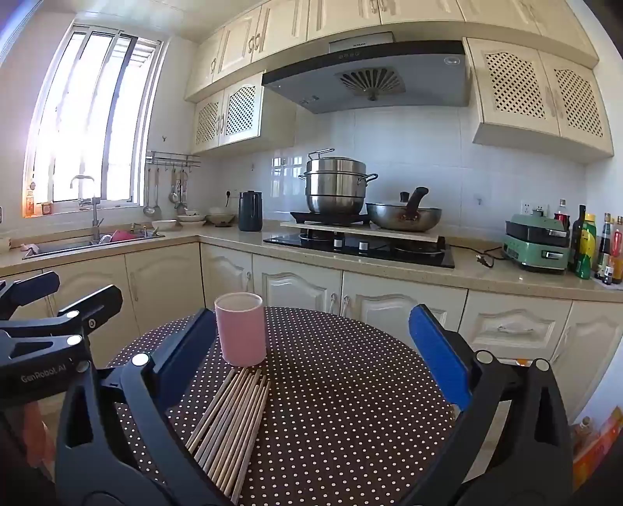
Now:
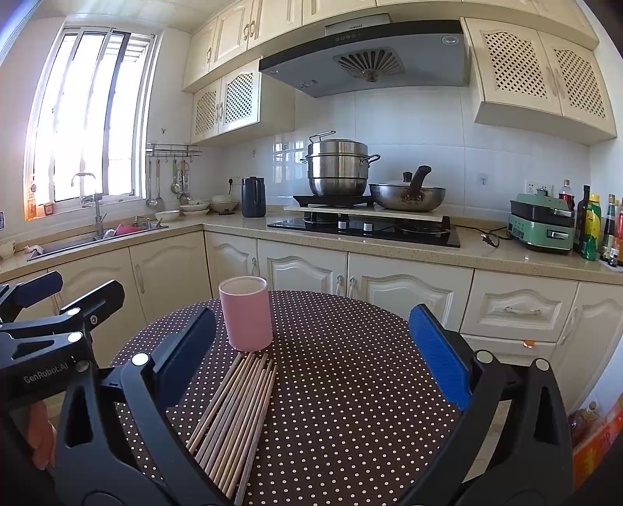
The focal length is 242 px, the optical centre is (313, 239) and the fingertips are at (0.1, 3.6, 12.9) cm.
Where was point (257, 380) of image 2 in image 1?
[250, 395]
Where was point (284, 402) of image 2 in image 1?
[277, 416]
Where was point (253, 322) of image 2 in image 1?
[247, 338]
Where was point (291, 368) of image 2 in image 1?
[284, 384]
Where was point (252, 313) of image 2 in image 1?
[247, 329]
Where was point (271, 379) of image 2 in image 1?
[264, 394]
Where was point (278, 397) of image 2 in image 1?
[271, 411]
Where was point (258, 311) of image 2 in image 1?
[253, 328]
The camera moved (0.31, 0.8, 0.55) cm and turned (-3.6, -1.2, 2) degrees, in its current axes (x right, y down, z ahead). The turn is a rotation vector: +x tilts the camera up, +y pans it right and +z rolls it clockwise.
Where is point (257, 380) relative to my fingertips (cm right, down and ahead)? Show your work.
In image 1: (250, 395)
Lens distortion: too large to triangulate
Depth by eye ~ 29.3 cm
Right of the camera ~ -7.9 cm
Down from the camera ~ 20.0 cm
Offset = (right, down, depth) - fingertips = (-7.9, 20.0, 29.3) - (0.1, 3.6, 12.9) = (-8.0, 16.4, 16.4) cm
Between the fingers? no
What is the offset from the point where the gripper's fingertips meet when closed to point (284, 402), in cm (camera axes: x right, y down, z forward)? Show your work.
In image 1: (277, 416)
Lens distortion: too large to triangulate
Depth by eye ~ 26.1 cm
Right of the camera ~ -3.8 cm
Down from the camera ~ 21.2 cm
Offset = (right, down, depth) - fingertips = (-3.8, 21.2, 26.1) - (0.1, 3.6, 12.9) = (-3.9, 17.6, 13.2) cm
Between the fingers? no
